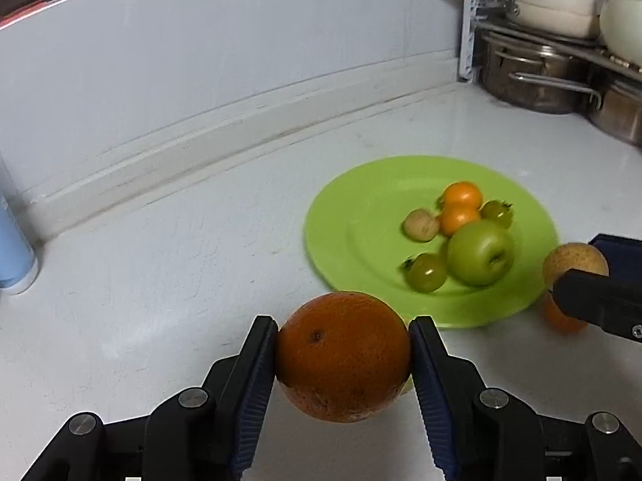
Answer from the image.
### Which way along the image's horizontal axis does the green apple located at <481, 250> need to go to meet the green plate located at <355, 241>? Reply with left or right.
left

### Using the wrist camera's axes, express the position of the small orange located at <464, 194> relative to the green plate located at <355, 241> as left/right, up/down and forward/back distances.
10 cm right, then 4 cm up, then 1 cm forward

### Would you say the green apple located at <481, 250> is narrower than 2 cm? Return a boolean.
false

